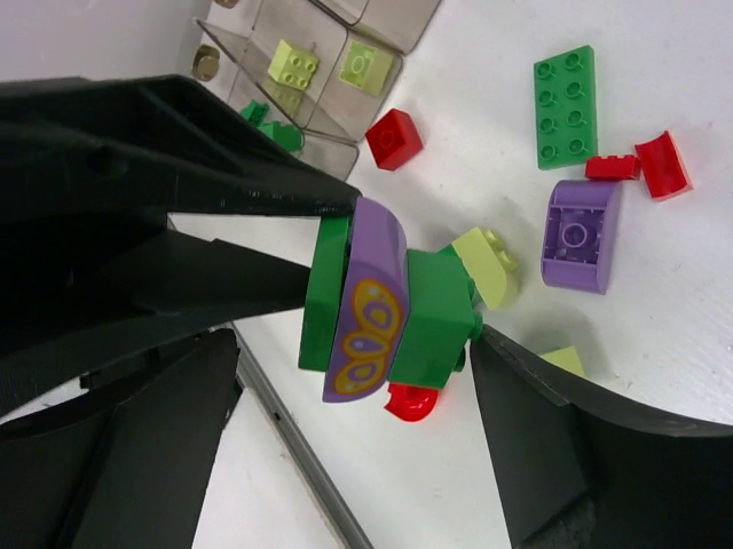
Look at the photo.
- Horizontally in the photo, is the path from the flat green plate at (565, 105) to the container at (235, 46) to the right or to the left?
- left
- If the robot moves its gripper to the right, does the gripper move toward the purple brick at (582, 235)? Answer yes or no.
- yes
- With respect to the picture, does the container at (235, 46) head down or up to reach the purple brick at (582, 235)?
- down
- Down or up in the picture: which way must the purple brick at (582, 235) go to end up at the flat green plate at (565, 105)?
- up
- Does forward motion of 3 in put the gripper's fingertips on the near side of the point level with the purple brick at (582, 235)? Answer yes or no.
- yes
